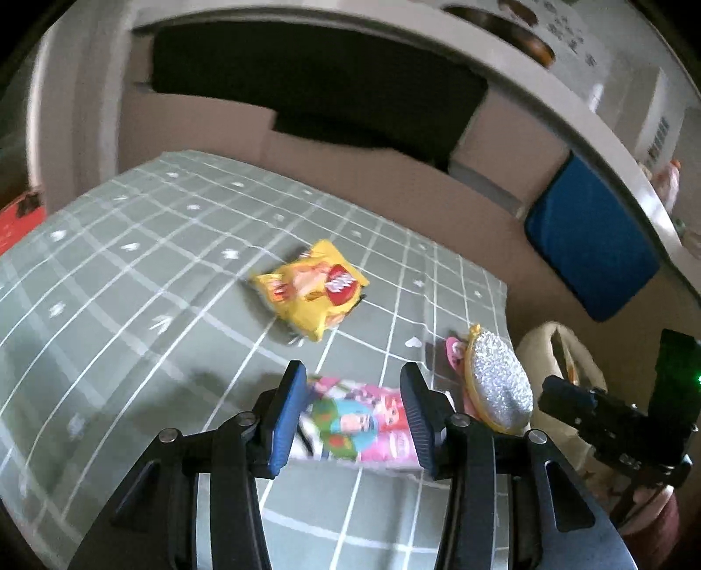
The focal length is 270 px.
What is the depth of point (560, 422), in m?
0.215
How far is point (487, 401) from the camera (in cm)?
18.5
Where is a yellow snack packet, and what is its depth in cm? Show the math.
Position in the image: (312, 291)
Opposite edges: (290, 263), (342, 318)
Size in the image = √((342 - 290)² + (318 - 263)²) = 76 px
True size ≈ 6.3 cm
Distance from the camera = focal length · true size / size in the image = 270 · 6.3 / 76 = 22.4 cm
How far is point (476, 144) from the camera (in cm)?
31.9
